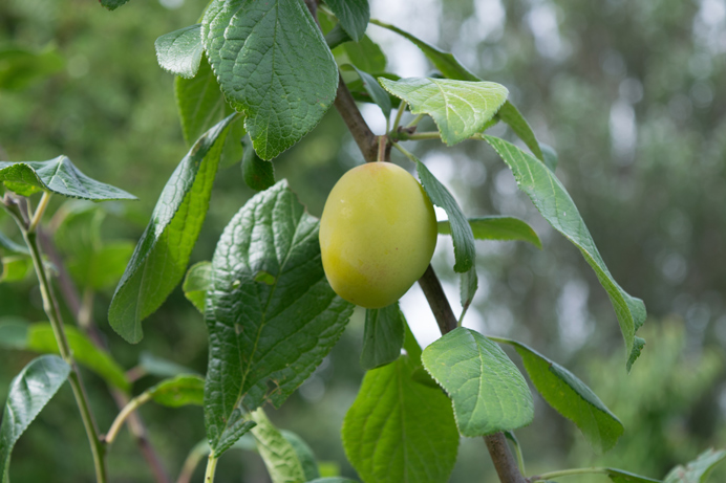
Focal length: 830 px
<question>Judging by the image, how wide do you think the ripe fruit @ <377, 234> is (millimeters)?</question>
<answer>Roughly 39 mm.</answer>
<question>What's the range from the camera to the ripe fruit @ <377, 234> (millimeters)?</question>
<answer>Around 219 mm.</answer>
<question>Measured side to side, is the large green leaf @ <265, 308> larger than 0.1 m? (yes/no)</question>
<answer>No</answer>
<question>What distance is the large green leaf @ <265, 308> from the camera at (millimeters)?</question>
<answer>The depth is 249 mm.</answer>
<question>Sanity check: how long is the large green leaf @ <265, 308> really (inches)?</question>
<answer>It measures roughly 3 in.</answer>
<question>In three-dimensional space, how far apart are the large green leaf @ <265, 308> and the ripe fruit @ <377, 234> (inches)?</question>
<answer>Approximately 2 in.</answer>
